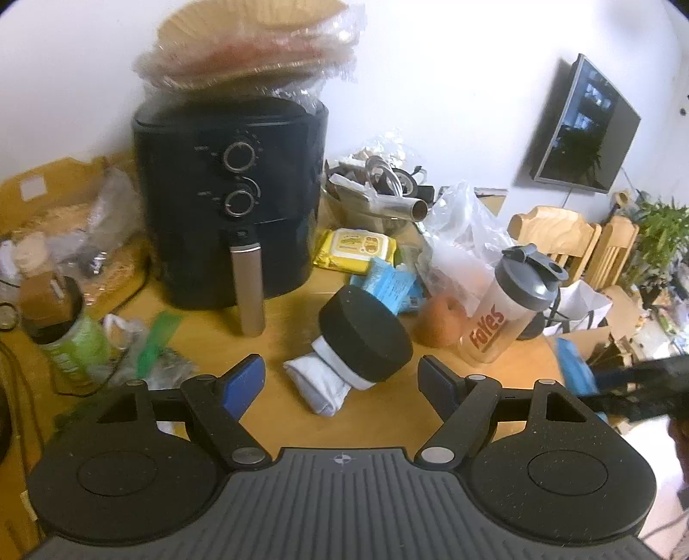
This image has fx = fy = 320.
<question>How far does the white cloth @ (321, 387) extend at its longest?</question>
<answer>roughly 7.6 centimetres</answer>
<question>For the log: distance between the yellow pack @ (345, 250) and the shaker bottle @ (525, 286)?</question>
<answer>roughly 29.6 centimetres</answer>
